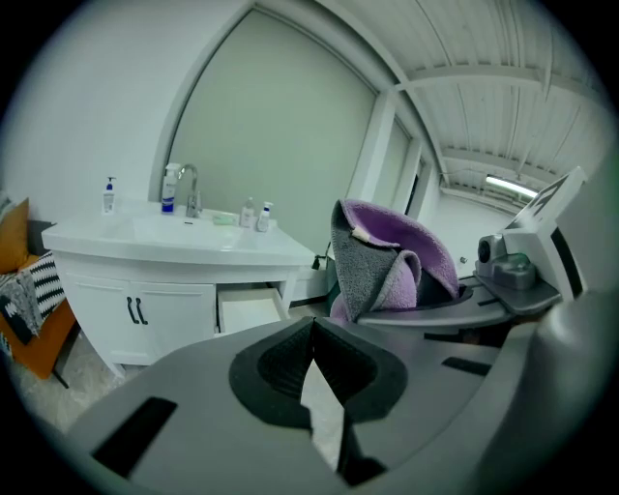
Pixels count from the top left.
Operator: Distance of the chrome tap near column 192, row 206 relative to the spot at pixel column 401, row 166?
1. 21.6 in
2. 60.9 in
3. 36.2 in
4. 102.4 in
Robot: 4
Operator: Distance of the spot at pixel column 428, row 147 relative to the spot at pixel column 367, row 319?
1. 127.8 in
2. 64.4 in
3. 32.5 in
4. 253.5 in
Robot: 1
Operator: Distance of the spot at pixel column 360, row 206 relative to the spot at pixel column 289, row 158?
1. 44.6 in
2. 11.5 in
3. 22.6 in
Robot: 1
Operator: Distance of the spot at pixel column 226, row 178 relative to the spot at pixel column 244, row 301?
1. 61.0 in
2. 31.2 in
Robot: 2
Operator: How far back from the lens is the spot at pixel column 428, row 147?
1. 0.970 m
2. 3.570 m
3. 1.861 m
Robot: 3
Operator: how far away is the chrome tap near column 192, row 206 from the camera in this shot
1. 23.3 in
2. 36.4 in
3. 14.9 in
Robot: 1
